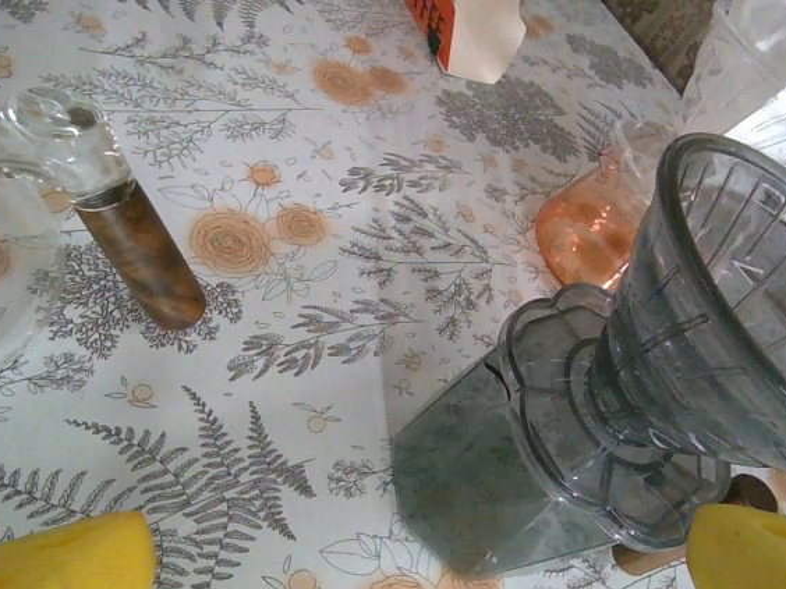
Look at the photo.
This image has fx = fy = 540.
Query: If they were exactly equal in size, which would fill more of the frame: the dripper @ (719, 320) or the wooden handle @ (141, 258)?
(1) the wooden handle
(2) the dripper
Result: (2) the dripper
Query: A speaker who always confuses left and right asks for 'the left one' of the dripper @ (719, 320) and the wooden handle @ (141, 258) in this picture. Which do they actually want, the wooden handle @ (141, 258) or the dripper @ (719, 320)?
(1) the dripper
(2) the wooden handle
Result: (1) the dripper
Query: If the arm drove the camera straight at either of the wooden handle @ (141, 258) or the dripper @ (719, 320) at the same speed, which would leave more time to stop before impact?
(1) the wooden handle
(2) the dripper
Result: (1) the wooden handle
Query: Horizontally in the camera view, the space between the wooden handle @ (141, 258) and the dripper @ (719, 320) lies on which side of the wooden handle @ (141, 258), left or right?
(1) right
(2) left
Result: (1) right
